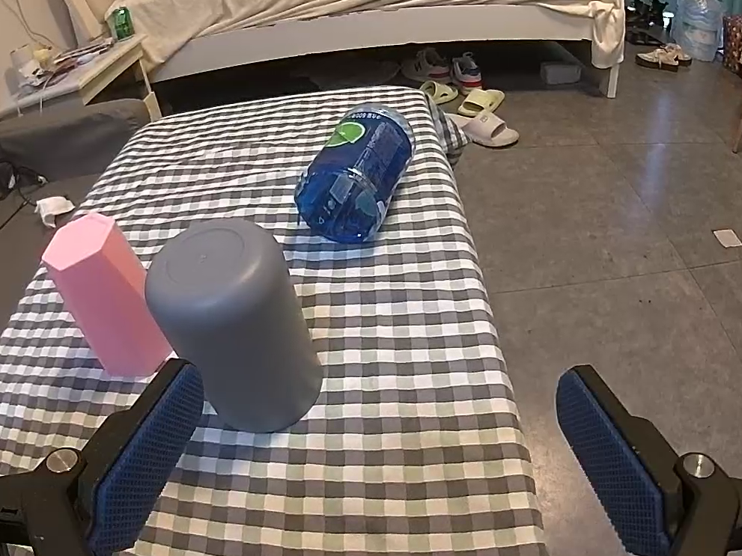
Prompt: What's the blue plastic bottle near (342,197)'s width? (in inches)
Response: 2.4 inches

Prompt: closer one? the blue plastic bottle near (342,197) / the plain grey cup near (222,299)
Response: the plain grey cup

